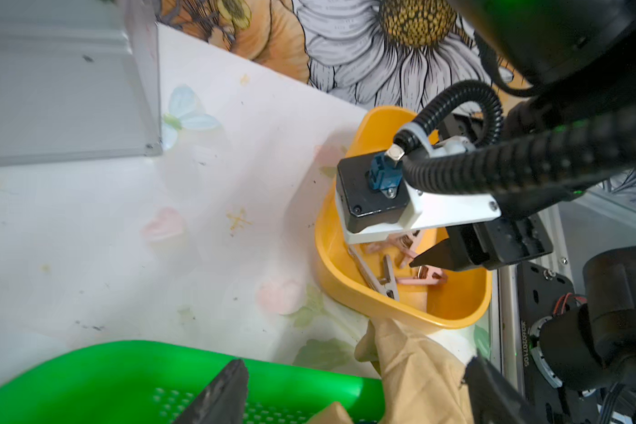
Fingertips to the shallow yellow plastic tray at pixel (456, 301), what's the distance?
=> 22.0 cm
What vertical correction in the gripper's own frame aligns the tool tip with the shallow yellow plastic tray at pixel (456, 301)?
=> down: 12.1 cm
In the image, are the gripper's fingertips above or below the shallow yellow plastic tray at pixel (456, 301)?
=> below
